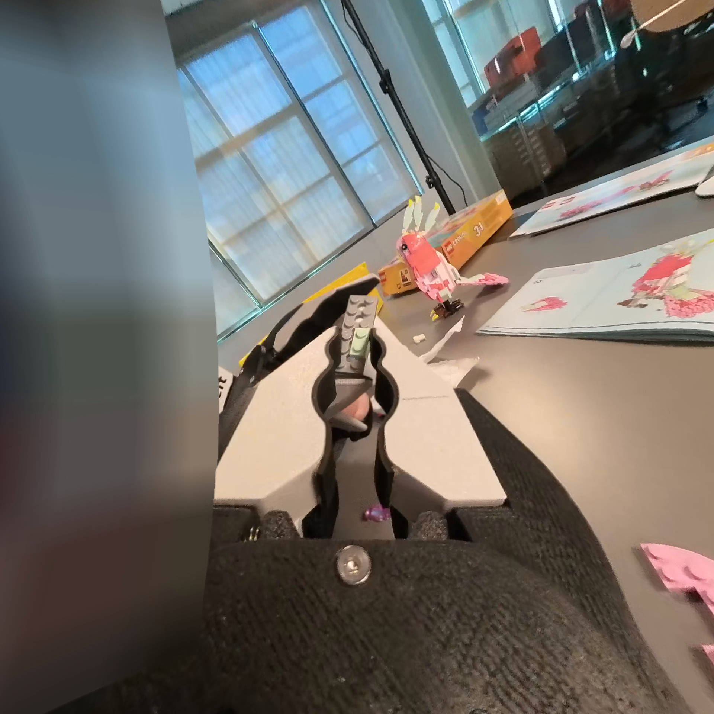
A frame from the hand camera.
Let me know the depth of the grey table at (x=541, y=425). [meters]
Roughly 0.202m from the viewpoint.
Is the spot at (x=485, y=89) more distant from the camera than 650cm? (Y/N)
N.
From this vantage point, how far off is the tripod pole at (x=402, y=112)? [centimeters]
Around 91.5cm.
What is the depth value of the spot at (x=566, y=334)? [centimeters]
25.8cm, roughly.
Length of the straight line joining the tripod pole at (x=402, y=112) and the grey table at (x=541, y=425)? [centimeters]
~106.7cm
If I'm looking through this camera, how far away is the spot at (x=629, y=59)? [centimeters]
Estimated at 277.6cm.
